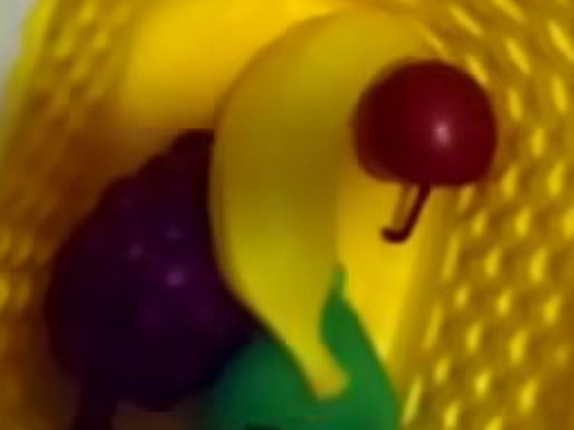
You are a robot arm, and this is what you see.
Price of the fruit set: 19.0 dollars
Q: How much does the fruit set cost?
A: 19.0 dollars
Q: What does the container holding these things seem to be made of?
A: Yellow plastic, by the look of it
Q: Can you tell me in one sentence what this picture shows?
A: It shows a few pieces of what looks like toy fruit lying together in a yellow container with textured sides.
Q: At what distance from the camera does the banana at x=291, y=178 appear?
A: 9.6 in
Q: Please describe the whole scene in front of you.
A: I'm looking into a bright yellow basket with a woven-looking pattern on its sides. Inside are a banana, a dark purple bunch that looks like grapes, a round dark red fruit with a stem, and something green partly under the banana. The view is close up and rather blurry.
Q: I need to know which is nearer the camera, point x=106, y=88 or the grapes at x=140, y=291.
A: the grapes at x=140, y=291
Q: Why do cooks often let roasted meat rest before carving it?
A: Resting helps the meat hold on to its juices when it's cut.
